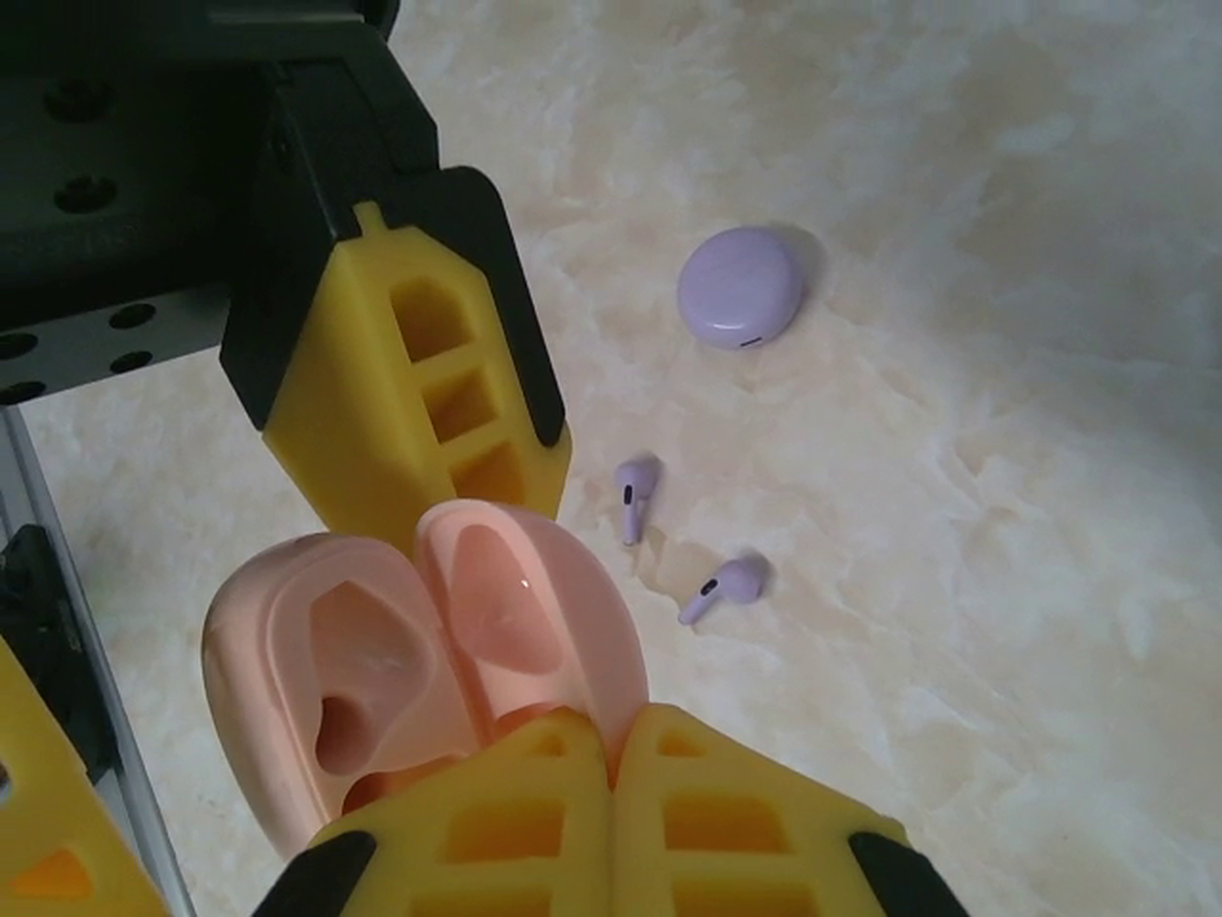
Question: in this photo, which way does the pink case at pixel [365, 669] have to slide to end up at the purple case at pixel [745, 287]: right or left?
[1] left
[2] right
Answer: [2] right

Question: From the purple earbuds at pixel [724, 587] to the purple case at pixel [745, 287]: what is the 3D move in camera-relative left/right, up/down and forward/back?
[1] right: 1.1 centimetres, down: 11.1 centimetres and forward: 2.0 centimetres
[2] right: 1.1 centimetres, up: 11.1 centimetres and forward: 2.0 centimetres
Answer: [2] right: 1.1 centimetres, up: 11.1 centimetres and forward: 2.0 centimetres

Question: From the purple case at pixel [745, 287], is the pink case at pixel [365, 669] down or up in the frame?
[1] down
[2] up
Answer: [1] down

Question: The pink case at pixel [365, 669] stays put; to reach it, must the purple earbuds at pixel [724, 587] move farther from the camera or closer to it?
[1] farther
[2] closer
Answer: [2] closer

